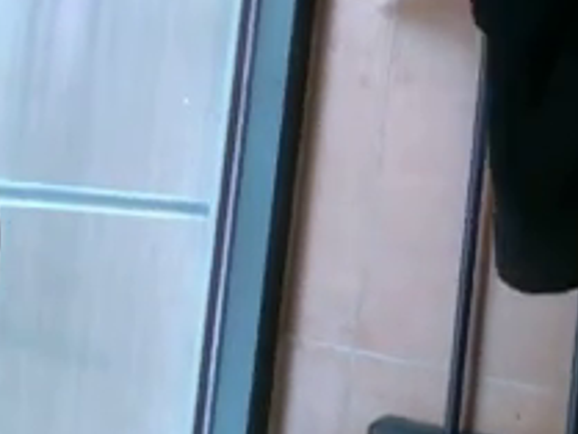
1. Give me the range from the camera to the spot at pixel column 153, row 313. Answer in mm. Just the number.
1407
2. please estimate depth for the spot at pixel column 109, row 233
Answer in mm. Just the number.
1317
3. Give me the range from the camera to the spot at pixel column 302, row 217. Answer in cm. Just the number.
138.3
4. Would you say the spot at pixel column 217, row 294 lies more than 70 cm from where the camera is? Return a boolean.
True
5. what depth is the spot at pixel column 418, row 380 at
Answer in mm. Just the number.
1269
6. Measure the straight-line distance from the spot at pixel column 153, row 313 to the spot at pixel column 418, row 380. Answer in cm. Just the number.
42.5
